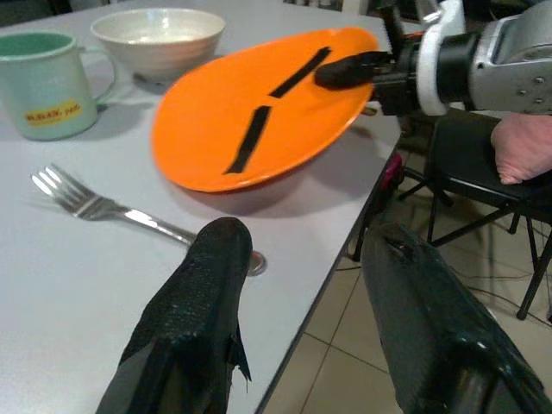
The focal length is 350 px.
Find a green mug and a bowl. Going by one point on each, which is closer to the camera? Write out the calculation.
Green mug: at (48, 103), depth ≈ 31.8 cm
Bowl: at (125, 32), depth ≈ 47.5 cm
Depths: 31.8 < 47.5
Closer to the camera: green mug
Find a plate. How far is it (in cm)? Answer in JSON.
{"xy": [247, 116], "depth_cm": 33.5}
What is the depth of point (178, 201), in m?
0.276
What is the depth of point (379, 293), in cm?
8.6
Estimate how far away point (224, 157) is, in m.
0.301
